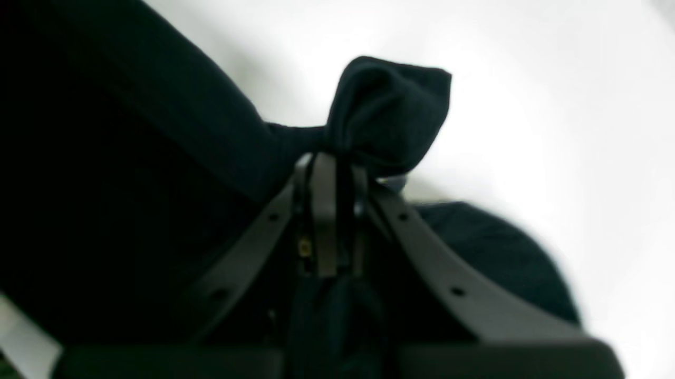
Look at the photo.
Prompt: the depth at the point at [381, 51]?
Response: 24.9 centimetres

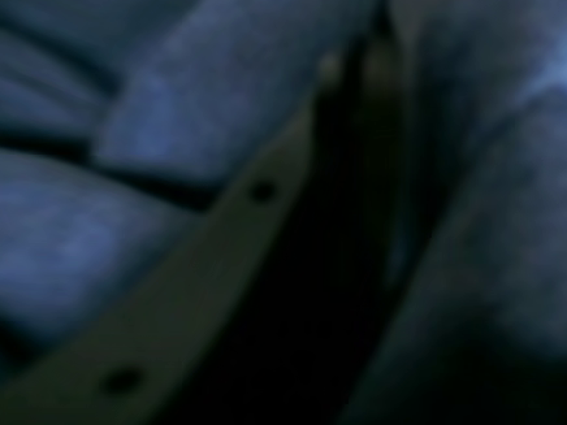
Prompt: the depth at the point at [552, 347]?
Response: 7.4 centimetres

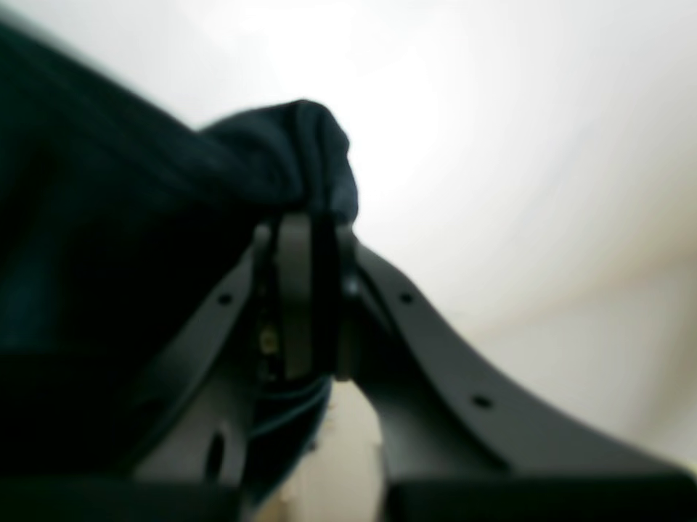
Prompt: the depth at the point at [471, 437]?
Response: 5.4 centimetres

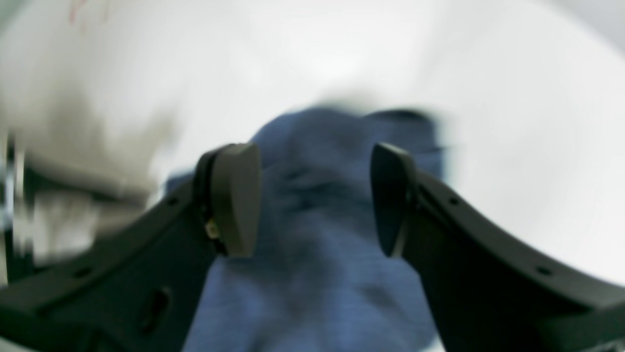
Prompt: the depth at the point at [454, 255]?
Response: 6.7 centimetres

